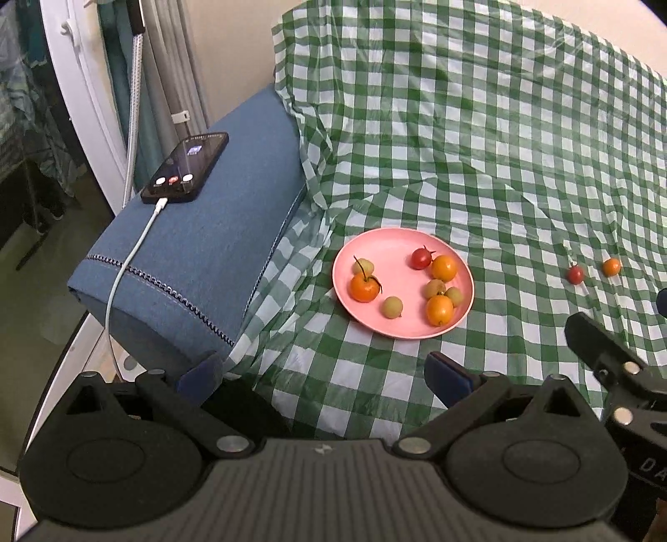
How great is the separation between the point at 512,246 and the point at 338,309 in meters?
0.336

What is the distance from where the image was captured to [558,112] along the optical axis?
502mm

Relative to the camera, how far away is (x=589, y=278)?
409 millimetres

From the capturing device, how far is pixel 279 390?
33.3cm

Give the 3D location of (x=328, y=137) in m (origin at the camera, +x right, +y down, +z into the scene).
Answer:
(0.007, -0.282, 0.580)

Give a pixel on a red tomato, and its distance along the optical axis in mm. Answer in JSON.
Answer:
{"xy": [576, 274], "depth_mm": 399}

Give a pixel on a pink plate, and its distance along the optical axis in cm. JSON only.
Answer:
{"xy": [399, 325], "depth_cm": 38.3}

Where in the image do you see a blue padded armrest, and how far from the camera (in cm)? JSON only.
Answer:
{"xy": [200, 267], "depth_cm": 28.9}

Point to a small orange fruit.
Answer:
[612, 267]

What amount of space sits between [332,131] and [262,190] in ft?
0.959

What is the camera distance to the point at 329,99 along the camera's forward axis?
0.580m

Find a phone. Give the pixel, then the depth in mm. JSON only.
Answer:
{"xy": [186, 166], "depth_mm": 346}

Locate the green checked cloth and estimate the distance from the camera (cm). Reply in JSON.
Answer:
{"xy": [479, 146], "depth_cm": 57.8}

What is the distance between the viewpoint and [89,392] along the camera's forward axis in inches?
2.79

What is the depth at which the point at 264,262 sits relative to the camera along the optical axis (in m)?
0.411

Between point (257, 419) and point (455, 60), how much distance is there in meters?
0.765

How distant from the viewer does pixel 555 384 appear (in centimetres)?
7.4

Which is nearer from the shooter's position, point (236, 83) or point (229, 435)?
point (229, 435)

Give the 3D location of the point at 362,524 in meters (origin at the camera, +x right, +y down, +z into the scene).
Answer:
(0.006, 0.040, 0.038)

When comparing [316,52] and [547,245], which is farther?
[316,52]

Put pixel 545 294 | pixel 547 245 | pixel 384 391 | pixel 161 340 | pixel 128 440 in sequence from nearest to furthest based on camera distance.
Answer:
pixel 128 440 < pixel 161 340 < pixel 384 391 < pixel 545 294 < pixel 547 245

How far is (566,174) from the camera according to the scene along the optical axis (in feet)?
1.726

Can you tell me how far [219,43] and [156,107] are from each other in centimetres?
33.3
